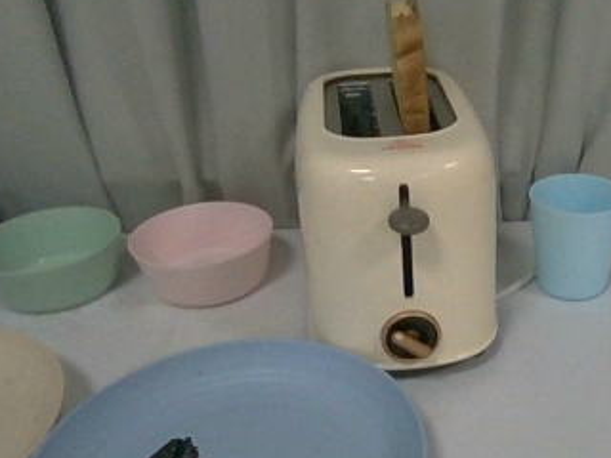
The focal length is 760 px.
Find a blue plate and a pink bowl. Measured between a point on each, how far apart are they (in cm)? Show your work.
Blue plate: pixel (308, 436), depth ≈ 47.9 cm
Pink bowl: pixel (214, 243), depth ≈ 68.3 cm
Offset in the image plane ≈ 17.1 cm
Depth offset = 68.3 - 47.9 = 20.4 cm
Total distance = √(offset in the image plane² + depth offset²) = √(17.1² + 20.4²) = 26.6 cm
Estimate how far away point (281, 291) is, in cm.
64.3
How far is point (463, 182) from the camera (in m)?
0.47
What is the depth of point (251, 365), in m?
0.52
